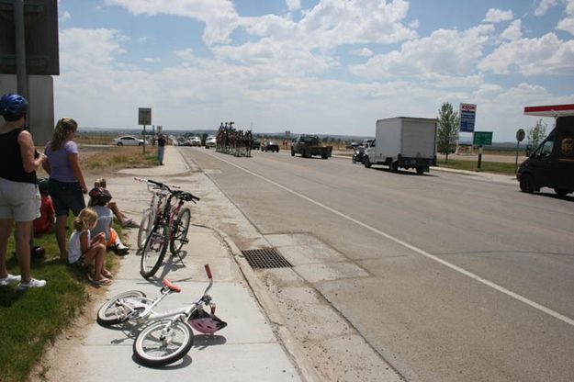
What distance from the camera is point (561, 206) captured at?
15750 millimetres

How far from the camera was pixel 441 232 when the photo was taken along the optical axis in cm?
995

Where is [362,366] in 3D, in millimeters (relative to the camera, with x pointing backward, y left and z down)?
(-4195, -618, 1442)

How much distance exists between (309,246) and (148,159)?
2548cm

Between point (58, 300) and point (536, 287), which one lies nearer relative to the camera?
point (58, 300)

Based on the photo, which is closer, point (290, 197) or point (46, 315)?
point (46, 315)

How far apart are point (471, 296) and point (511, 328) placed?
99cm

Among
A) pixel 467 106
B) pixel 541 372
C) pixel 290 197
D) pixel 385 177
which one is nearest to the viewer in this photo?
pixel 541 372

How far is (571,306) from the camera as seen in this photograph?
19.0 ft

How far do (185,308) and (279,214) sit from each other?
292 inches

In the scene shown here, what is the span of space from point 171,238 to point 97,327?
2.32 m

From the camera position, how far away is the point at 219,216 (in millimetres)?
11453

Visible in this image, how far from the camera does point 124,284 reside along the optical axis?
5.75 metres

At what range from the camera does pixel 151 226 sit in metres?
7.01

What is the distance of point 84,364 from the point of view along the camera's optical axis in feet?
12.6

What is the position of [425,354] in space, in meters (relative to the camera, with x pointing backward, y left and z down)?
(-4.44, -1.20, 1.42)

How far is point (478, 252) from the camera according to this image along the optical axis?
828cm

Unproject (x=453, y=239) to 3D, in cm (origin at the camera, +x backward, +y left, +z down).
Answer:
(-935, -304, 88)

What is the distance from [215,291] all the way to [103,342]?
1.68m

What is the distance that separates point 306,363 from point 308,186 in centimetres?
1414

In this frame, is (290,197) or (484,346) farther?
(290,197)

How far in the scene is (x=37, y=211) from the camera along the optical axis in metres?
4.99

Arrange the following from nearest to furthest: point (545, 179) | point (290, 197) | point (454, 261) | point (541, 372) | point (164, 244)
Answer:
point (541, 372)
point (164, 244)
point (454, 261)
point (290, 197)
point (545, 179)
